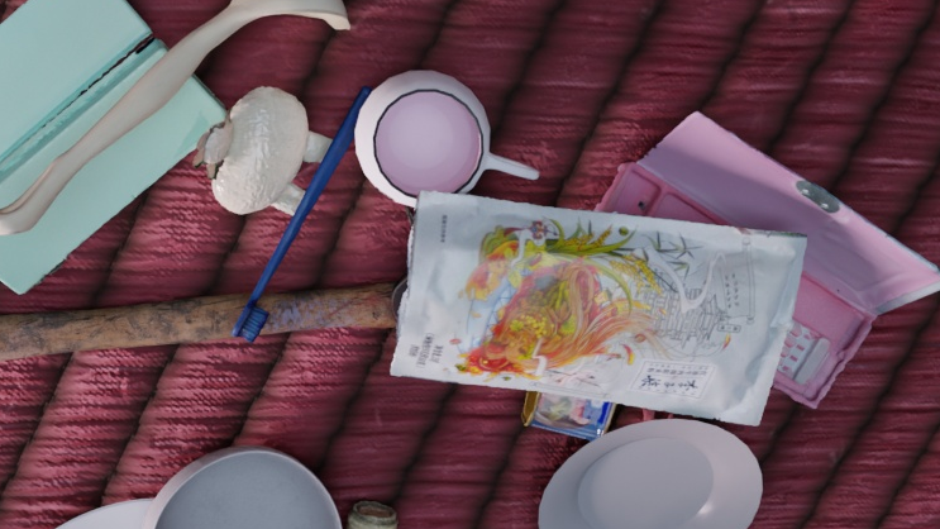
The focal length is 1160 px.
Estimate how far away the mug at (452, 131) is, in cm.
77.6
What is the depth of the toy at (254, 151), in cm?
76.2
